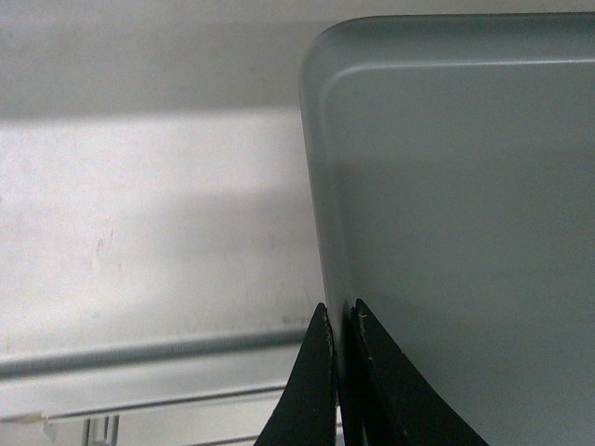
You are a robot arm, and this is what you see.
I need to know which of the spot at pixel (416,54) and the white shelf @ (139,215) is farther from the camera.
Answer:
white shelf @ (139,215)
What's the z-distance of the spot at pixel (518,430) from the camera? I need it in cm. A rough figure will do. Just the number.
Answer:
9
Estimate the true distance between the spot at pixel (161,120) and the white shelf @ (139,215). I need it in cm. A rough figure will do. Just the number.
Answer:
7
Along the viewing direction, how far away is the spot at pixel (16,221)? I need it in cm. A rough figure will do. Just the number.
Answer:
19
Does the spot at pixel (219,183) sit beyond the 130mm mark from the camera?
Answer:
Yep
